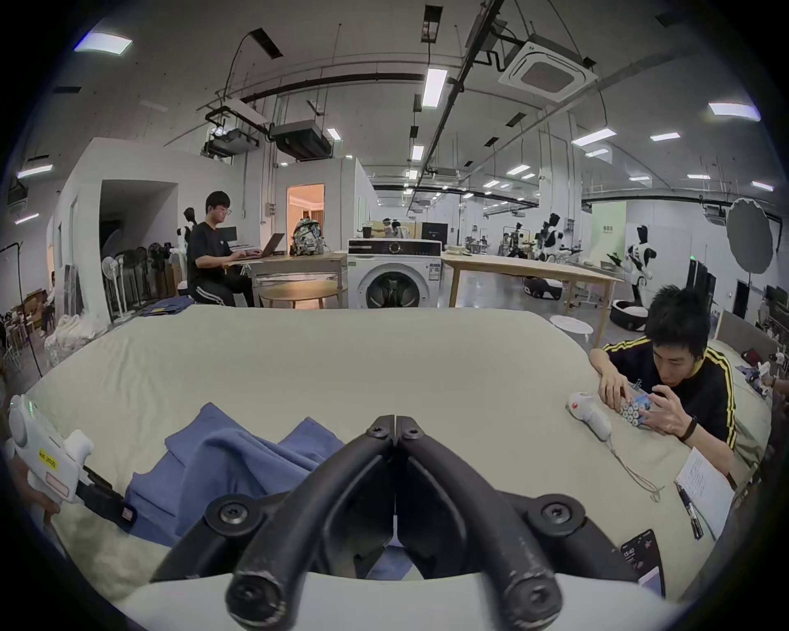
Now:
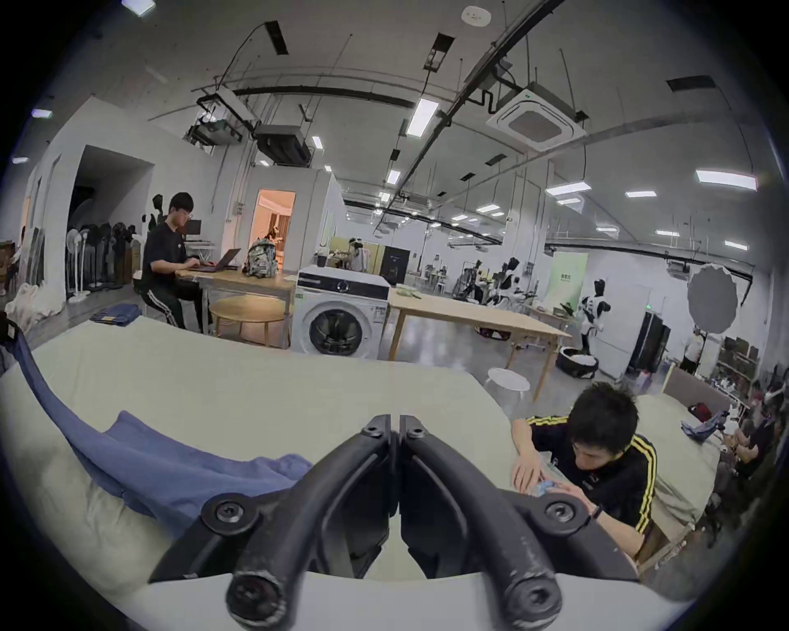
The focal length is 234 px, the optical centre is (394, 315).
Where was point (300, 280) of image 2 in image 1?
[350, 248]
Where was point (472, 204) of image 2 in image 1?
[501, 169]
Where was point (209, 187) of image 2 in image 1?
[237, 194]
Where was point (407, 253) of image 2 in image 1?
[445, 227]
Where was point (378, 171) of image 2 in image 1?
[401, 151]
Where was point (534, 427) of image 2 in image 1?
[610, 353]
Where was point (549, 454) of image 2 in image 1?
[628, 381]
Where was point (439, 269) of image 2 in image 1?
[479, 239]
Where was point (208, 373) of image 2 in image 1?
[271, 334]
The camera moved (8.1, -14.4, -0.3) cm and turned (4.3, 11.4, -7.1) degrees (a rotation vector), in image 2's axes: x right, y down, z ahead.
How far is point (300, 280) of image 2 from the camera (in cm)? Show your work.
Same point in image 1: (350, 248)
Lens distortion: small
Corrected for the turn = (350, 248) rotated by (-4.3, -11.4, 7.1) degrees = (309, 255)
Disparity in y = 255 - 280 = -25 px
Pixels from centre = 255 - 315 = -60 px
Depth = (focal length × move down - pixels from centre × move ahead) / disparity = (234 × (-14.4) - (-60) × (-0.3)) / (-25) = (-3369.6 - 18) / (-25) = -3387.6 / (-25) = 135.5 cm
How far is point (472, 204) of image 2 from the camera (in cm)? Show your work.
Same point in image 1: (501, 169)
Lens distortion: too large to triangulate
Depth ≈ 795.5 cm
